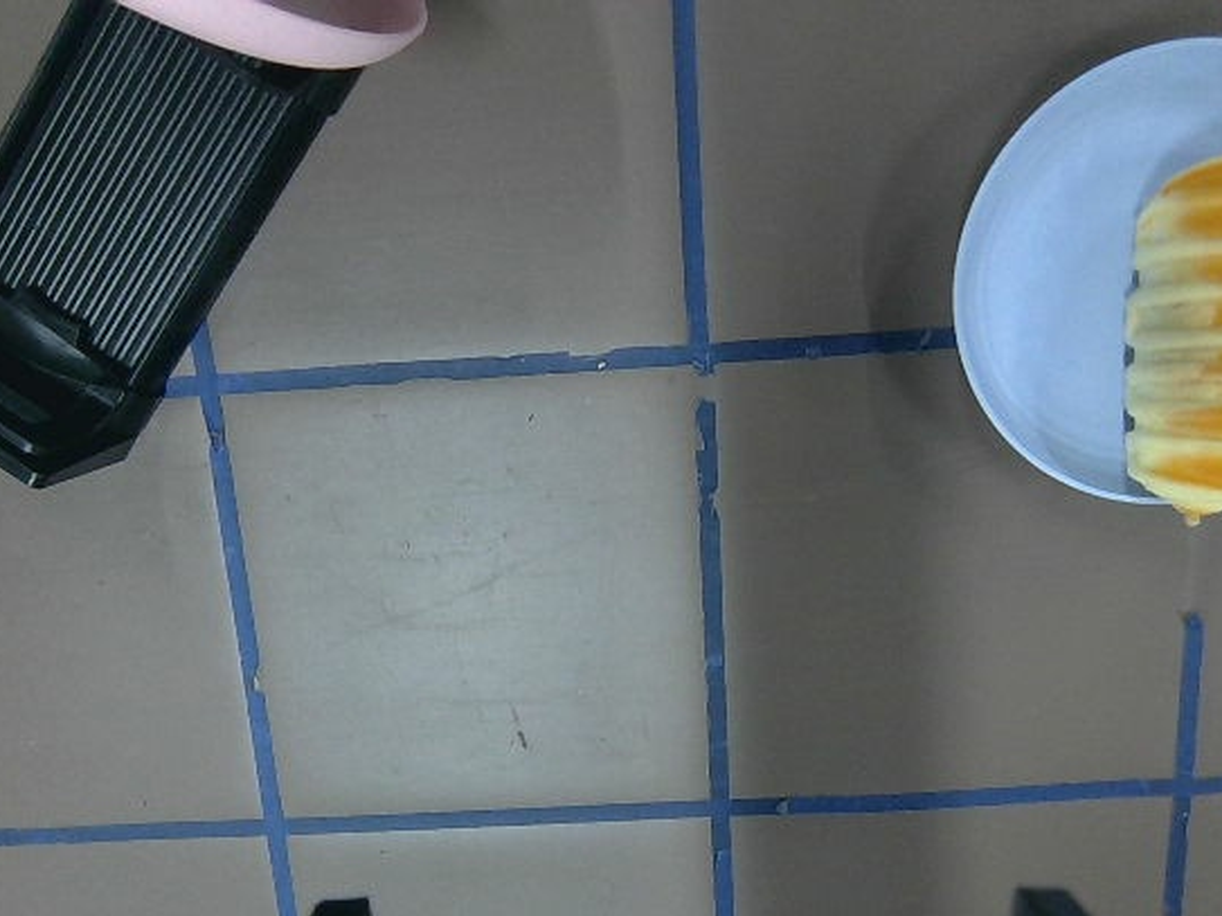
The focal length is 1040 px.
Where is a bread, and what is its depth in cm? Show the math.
Position in the image: (1218, 338)
Opposite edges: (1212, 158), (1212, 514)
Span in pixels = 514 - 158 = 356 px
Actual span ≈ 15.0 cm
Depth = focal length × actual span / span in pixels = 1040 × 15.0 / 356 = 43.8 cm
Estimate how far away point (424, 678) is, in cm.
54.3
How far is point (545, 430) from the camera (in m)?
0.51
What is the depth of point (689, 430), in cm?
50.7
